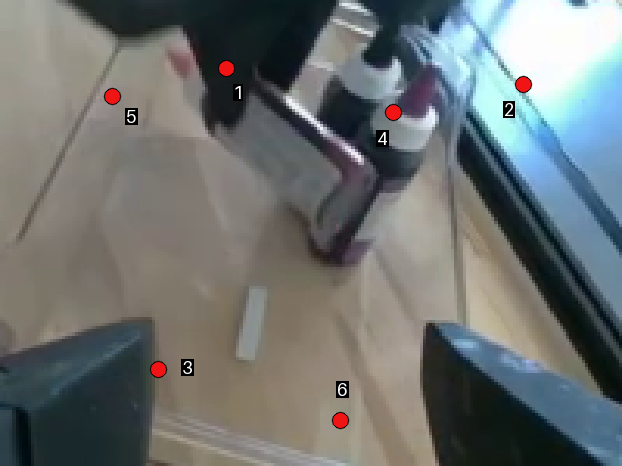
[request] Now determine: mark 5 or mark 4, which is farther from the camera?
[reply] mark 5
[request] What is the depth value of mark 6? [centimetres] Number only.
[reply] 34.6
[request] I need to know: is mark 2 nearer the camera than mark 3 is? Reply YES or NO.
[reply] NO
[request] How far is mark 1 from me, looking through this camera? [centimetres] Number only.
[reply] 30.4
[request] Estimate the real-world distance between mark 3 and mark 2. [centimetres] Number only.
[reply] 226.6
